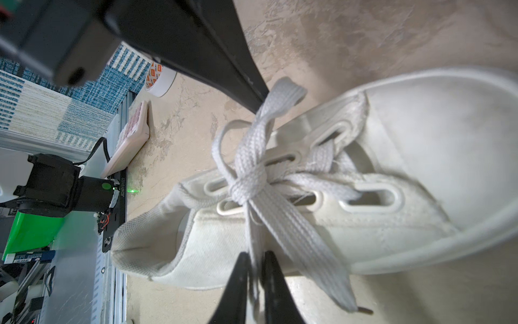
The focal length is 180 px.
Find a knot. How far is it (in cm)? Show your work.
Location: (247, 186)
Edges: (231, 197), (266, 172)
Size in pixels = √((266 - 231)² + (197 - 172)²) = 43 px
Physical size ≈ 2.0 cm
Depth = focal length × physical size / size in pixels = 180 × 2.0 / 43 = 8.4 cm
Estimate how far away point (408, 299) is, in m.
0.101
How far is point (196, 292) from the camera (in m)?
0.196
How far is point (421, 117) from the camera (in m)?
0.075
